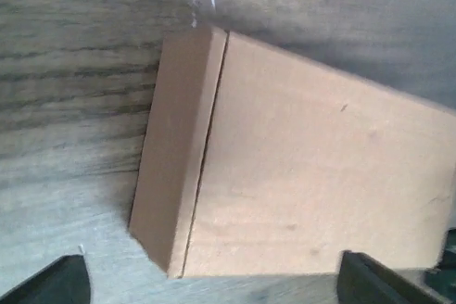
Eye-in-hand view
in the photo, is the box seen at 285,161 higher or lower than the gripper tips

The box seen at 285,161 is higher in the photo.

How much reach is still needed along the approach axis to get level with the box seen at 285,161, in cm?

About 5.6 cm.

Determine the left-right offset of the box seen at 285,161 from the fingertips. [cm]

It's 2.9 cm right.

